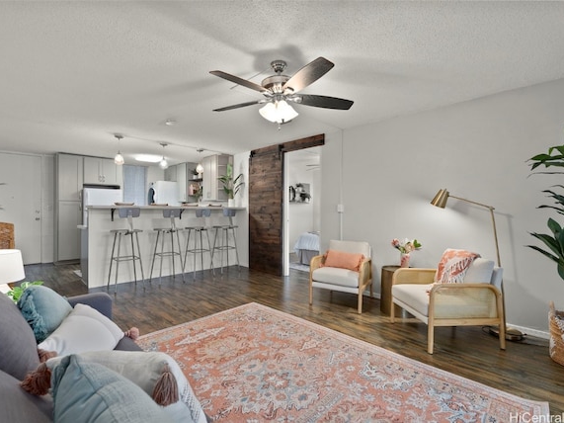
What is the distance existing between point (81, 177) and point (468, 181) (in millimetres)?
7508

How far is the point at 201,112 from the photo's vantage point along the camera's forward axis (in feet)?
12.0

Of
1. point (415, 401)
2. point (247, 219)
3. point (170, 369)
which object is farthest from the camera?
point (247, 219)

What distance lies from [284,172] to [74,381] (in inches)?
194

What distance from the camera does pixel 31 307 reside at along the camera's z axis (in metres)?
1.35

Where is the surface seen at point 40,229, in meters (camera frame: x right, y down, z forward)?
(-5.52, 0.42, 6.30)

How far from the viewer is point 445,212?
3501 mm

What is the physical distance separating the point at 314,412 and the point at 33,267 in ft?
22.7

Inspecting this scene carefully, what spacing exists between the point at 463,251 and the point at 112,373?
3.28 metres

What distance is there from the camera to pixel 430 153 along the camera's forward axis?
3.62 metres

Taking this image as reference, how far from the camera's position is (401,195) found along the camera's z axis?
3872mm

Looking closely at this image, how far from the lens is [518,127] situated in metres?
3.02

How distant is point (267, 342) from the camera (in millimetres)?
2624

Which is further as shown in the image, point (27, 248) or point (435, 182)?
point (27, 248)

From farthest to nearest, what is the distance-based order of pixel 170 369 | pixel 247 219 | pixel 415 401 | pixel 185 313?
1. pixel 247 219
2. pixel 185 313
3. pixel 415 401
4. pixel 170 369

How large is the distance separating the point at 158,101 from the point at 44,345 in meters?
2.82

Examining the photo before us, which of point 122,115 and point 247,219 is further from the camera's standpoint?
point 247,219

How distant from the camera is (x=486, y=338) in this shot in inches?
112

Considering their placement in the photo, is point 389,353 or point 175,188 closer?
point 389,353

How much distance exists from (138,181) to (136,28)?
6753 mm

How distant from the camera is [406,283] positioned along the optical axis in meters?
3.32

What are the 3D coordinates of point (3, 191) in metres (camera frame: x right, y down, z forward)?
(-5.93, -0.43, 5.86)

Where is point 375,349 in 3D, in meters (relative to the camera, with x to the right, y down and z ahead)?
(0.83, 1.23, 2.54)
